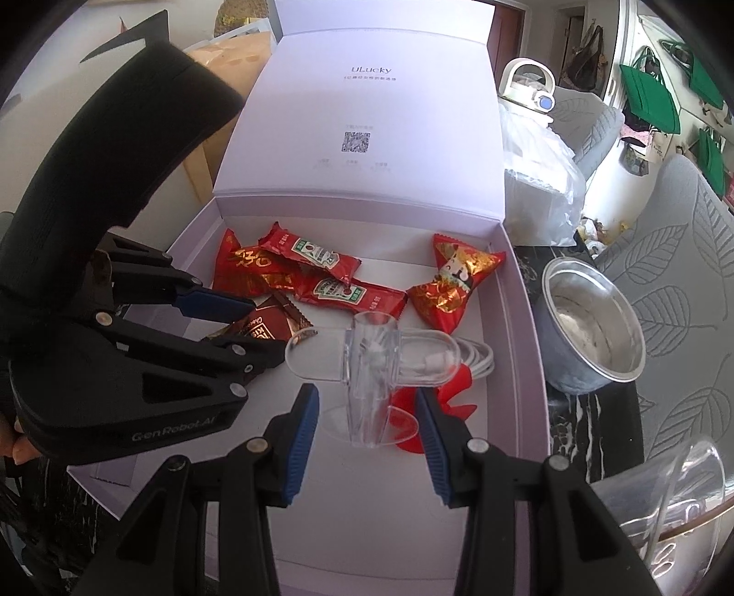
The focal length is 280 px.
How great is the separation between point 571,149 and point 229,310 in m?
0.548

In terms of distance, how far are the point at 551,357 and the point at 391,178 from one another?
157 millimetres

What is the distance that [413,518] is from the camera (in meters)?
0.119

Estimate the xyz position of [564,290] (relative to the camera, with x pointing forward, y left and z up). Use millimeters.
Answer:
(179, -154, 20)

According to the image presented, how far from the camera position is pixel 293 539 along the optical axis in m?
0.110

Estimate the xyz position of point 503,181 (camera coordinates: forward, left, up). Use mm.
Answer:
(172, -101, 100)

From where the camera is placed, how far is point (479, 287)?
0.199 metres

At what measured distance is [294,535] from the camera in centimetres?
11.1

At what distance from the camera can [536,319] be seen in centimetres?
15.1

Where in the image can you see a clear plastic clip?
(371,362)

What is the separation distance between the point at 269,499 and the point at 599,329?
0.801 feet

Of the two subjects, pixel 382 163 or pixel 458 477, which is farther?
pixel 382 163

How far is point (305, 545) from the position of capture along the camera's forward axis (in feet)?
0.356

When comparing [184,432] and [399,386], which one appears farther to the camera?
[399,386]

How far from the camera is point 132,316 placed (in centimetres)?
12.6

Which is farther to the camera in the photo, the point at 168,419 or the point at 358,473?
the point at 358,473

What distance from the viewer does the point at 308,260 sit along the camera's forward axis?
0.616 ft

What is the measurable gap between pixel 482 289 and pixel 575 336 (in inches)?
3.75
